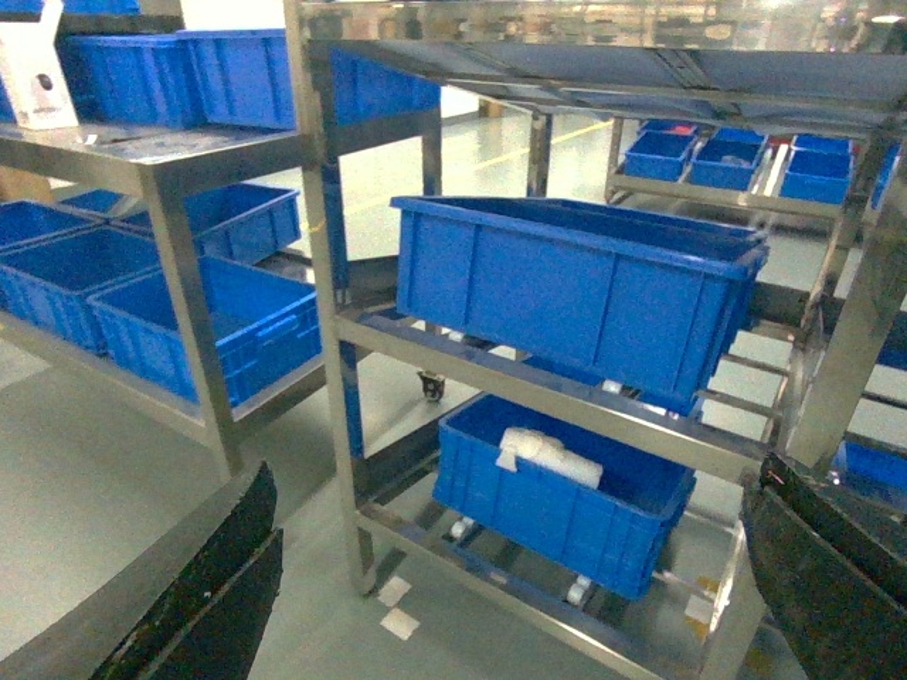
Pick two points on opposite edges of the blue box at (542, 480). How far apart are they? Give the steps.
Real size ≈ 41.5 cm
Edge pixels: (441, 434), (667, 537)
Size in pixels = √((667 - 441)² + (537 - 434)²) = 248 px
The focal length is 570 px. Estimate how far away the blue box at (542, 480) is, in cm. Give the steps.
Distance = focal length · real size / size in pixels = 570 · 41.5 / 248 = 95.4 cm
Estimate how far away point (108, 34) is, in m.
1.328
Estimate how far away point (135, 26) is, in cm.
136.6
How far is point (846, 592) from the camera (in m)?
0.074
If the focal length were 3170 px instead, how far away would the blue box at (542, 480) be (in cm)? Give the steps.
Distance = focal length · real size / size in pixels = 3170 · 41.5 / 248 = 530.5 cm
